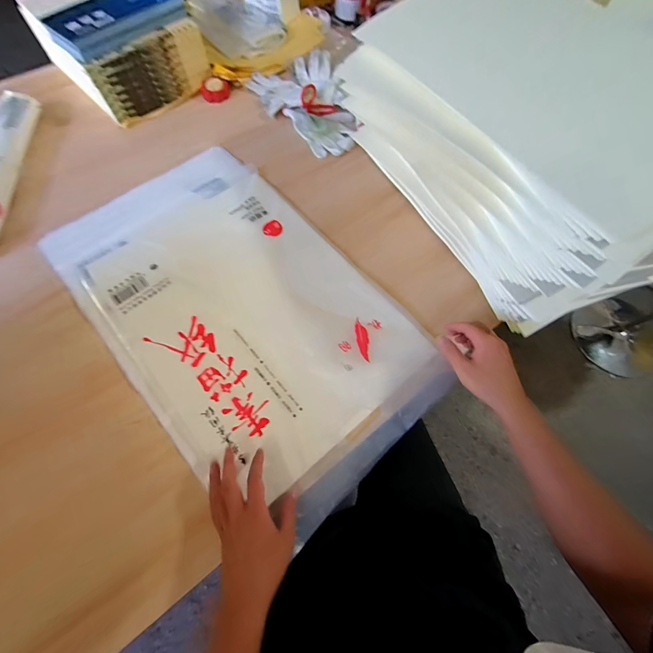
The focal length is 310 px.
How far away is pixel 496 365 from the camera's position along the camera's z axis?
0.405 meters

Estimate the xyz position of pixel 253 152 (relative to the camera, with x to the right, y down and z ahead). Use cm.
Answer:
(-17.8, -42.7, 76.5)

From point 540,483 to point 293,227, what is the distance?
549mm

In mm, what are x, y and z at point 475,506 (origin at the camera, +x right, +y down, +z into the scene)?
(558, 675, 1170)

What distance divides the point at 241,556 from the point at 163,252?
19.52 inches

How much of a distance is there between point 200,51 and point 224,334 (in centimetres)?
68.9

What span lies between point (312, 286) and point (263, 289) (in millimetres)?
87

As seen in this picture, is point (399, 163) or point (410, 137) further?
point (399, 163)

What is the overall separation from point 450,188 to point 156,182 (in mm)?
577

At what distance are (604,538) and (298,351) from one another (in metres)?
0.432

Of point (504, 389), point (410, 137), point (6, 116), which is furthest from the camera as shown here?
point (6, 116)

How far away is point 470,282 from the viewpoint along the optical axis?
0.576 m

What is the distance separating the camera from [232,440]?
45.1 cm

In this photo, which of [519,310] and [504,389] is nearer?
[504,389]

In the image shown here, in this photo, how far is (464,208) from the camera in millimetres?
486

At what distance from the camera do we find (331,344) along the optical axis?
0.498 meters

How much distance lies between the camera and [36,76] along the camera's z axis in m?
0.736

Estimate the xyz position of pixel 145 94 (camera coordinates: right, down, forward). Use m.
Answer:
(-0.411, -0.527, 0.708)

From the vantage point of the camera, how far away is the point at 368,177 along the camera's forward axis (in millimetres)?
691

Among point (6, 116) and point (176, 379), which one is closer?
point (176, 379)

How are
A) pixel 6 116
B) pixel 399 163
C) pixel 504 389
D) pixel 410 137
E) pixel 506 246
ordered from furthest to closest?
pixel 6 116 → pixel 399 163 → pixel 410 137 → pixel 506 246 → pixel 504 389

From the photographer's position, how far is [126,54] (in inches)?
25.14

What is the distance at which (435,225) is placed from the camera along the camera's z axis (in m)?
0.590
